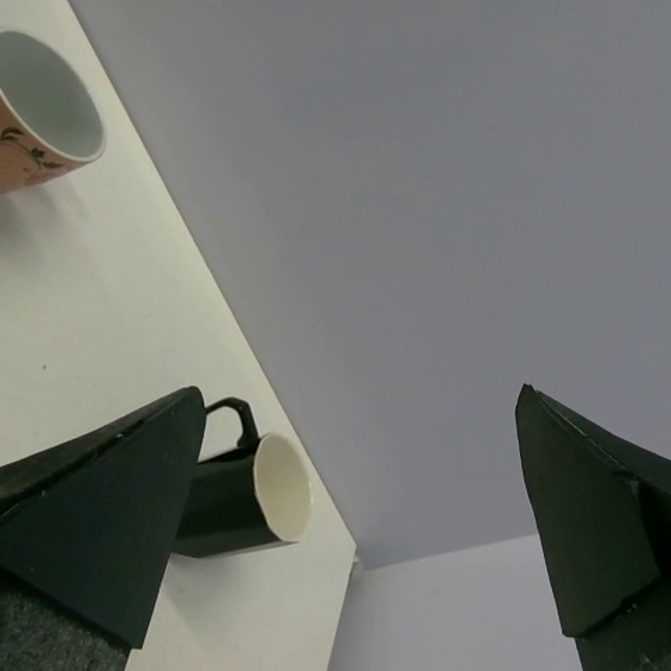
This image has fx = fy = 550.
Figure out the distance from the fingertips to the cup at column 10, row 119. (Unit: cm) Answer: 27.9 cm.
Determine the axial distance between the fingertips and the black mug. (Unit: cm) Answer: 7.9 cm.
Does the black mug lie left or right of the jaws? Answer: Left.
